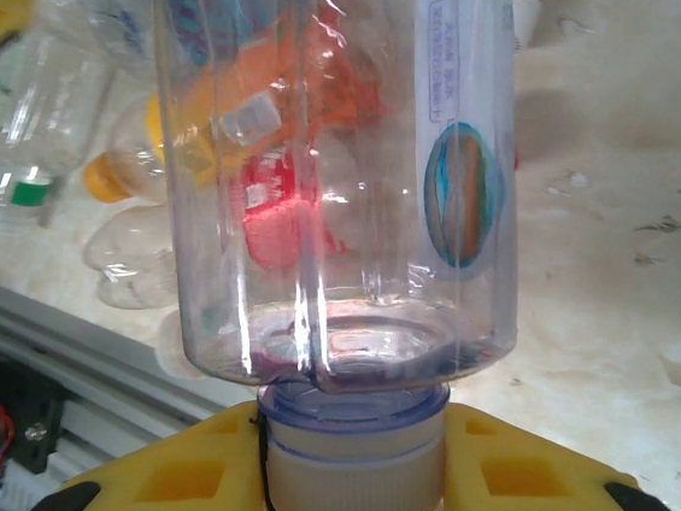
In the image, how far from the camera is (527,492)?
68 millimetres

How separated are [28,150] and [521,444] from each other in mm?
388

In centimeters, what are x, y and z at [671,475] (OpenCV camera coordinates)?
(13.4, 8.9, 18.7)

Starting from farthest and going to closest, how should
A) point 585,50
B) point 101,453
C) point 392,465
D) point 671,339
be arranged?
point 101,453 → point 585,50 → point 671,339 → point 392,465

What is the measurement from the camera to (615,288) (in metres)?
0.200

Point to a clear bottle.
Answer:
[339,163]

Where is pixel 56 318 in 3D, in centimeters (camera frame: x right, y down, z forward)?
(-23.1, 5.1, 38.7)

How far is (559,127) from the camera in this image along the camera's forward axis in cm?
21.4

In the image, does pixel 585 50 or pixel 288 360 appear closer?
pixel 288 360

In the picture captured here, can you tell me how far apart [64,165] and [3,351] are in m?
0.180

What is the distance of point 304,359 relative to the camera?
0.072 metres

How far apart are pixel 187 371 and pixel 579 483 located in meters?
0.225

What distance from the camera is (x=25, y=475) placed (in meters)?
0.388

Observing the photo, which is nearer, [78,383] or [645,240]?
[645,240]

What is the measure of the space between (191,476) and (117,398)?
320mm

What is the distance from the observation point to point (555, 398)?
20.9 cm

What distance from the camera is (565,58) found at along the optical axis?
21.5cm

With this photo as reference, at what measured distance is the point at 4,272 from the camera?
1.381 feet
